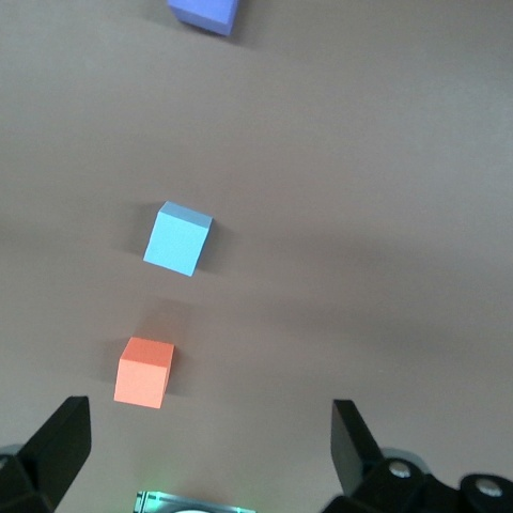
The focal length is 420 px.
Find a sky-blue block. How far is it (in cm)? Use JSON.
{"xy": [181, 227], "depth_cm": 45.8}
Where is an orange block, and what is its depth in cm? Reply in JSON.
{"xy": [145, 360], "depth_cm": 52.5}
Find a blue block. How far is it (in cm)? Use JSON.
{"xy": [204, 16], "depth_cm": 39.6}
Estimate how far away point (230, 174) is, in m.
0.500
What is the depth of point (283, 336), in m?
0.569
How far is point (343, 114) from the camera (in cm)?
47.9
